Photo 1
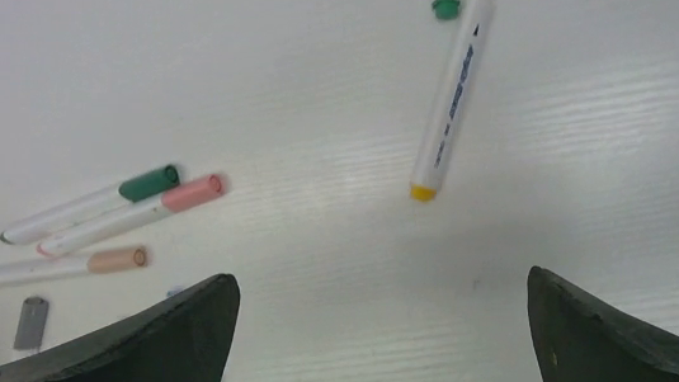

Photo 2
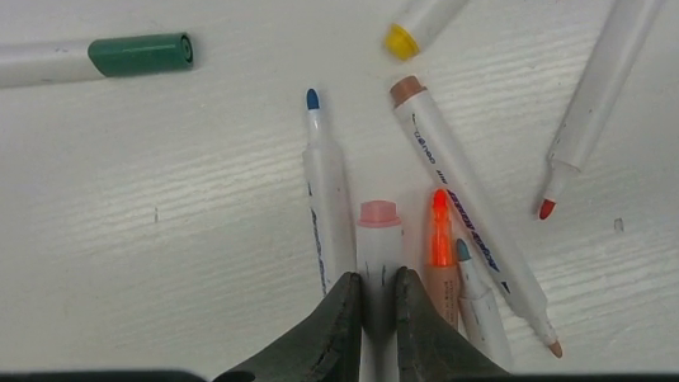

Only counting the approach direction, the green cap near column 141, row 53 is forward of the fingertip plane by 7 cm.
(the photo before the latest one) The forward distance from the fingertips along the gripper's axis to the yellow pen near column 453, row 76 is 11 cm.
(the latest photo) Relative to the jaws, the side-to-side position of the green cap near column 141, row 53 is 8 cm to the left.
